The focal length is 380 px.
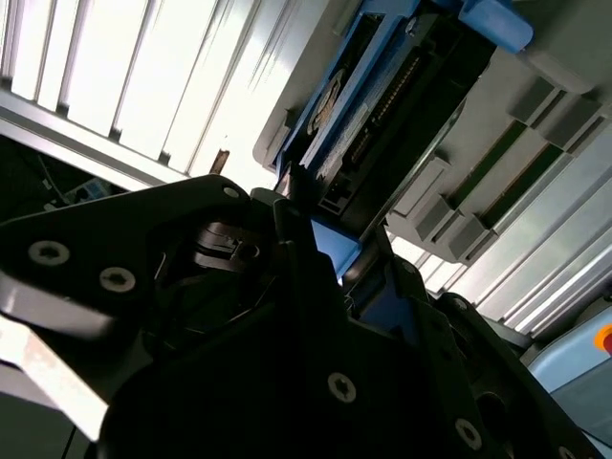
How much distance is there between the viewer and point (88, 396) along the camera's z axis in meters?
0.06

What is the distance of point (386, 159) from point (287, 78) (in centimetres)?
17.3

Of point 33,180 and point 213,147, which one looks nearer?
point 213,147

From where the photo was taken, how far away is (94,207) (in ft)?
0.26

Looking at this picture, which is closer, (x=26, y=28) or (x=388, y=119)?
(x=388, y=119)

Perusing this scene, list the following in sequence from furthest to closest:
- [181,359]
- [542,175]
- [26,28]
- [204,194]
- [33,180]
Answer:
[33,180]
[542,175]
[26,28]
[204,194]
[181,359]

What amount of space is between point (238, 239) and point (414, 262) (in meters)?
0.27

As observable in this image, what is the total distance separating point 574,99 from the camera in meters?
0.26

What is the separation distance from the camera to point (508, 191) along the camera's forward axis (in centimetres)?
30.1

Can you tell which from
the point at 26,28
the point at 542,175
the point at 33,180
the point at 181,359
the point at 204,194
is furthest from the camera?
the point at 33,180

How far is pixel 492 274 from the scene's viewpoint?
0.35 m

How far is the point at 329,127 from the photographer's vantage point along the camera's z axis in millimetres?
143

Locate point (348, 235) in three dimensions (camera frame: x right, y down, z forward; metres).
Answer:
(0.015, 0.003, 0.128)

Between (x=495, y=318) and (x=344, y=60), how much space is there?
0.32m

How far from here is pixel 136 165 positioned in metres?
0.30

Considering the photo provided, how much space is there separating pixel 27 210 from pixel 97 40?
4.088ft

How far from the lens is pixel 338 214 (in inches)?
5.09

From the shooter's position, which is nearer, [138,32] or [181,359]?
[181,359]

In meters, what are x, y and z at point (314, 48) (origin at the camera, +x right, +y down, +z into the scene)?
(0.006, -0.121, 0.254)

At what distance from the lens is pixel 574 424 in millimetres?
88

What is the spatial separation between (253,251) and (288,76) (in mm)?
193

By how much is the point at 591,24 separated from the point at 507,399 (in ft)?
0.39

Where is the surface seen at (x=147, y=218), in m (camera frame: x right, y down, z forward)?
(-0.035, -0.002, 0.084)
